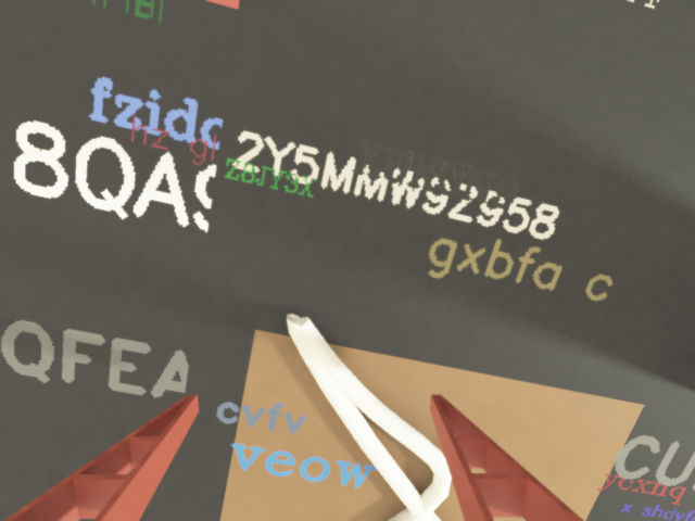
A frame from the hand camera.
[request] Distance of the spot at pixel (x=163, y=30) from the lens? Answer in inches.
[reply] 4.1 in
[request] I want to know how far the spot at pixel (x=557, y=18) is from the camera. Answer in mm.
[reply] 106 mm
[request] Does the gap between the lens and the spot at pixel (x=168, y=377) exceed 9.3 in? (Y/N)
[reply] N
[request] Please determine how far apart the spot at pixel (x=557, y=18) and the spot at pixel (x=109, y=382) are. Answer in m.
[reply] 0.181 m
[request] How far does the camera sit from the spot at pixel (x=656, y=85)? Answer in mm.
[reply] 112 mm
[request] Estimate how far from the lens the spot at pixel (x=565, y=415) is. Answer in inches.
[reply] 5.6 in
